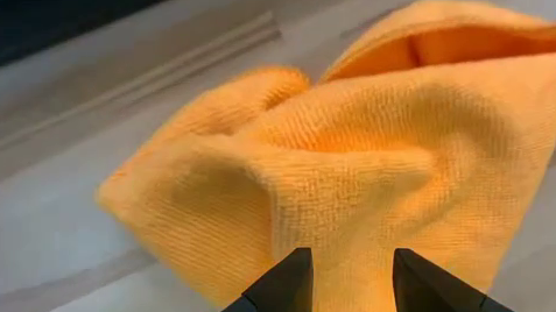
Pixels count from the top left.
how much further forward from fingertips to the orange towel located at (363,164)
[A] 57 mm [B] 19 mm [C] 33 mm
[B] 19 mm
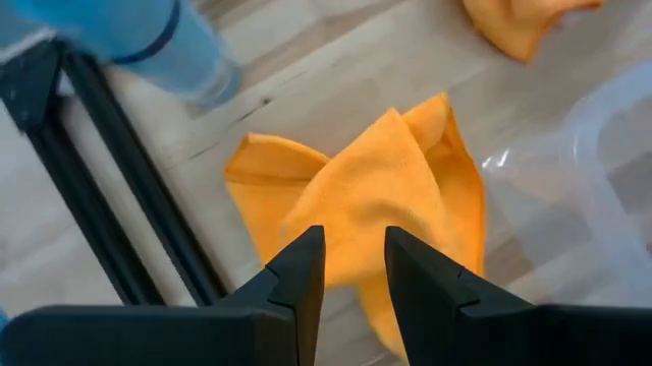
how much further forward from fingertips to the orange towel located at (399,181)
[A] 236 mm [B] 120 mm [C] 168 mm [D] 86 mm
[B] 120 mm
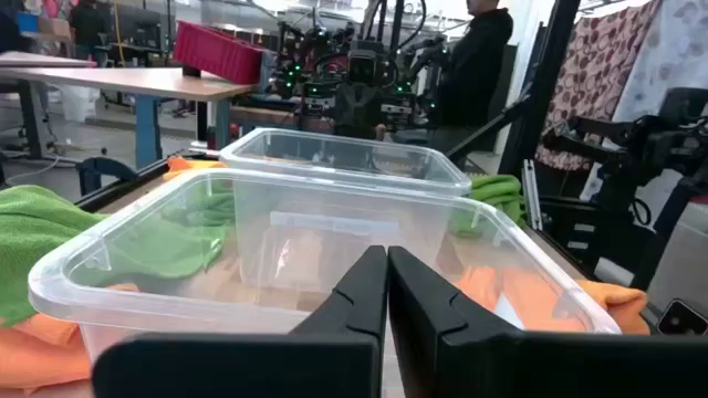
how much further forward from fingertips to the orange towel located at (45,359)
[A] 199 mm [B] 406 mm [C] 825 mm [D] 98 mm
[D] 98 mm
